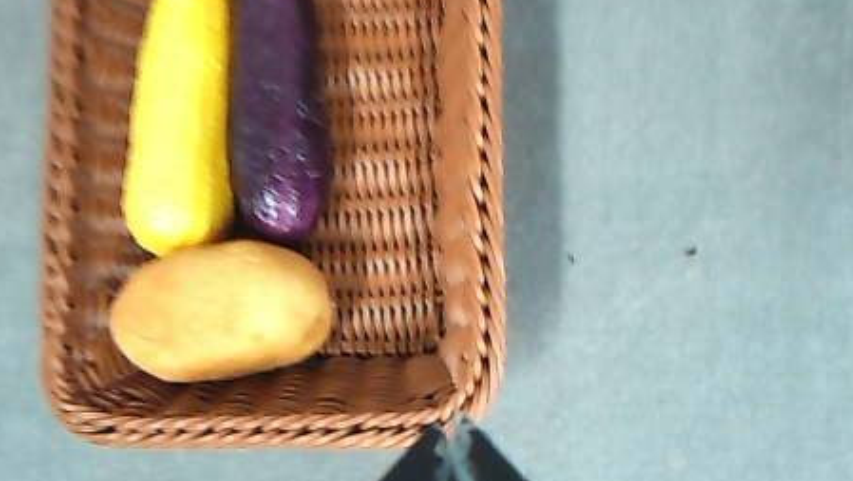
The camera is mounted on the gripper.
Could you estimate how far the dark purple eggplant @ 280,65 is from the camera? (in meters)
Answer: 0.368 meters.
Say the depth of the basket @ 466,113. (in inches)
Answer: 13.4 inches.
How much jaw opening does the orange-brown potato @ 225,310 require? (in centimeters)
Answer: 5.5 centimeters.
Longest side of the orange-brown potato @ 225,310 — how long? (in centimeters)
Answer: 8.7 centimeters.
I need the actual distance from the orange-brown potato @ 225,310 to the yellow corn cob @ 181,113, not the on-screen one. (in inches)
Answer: 3.7 inches.
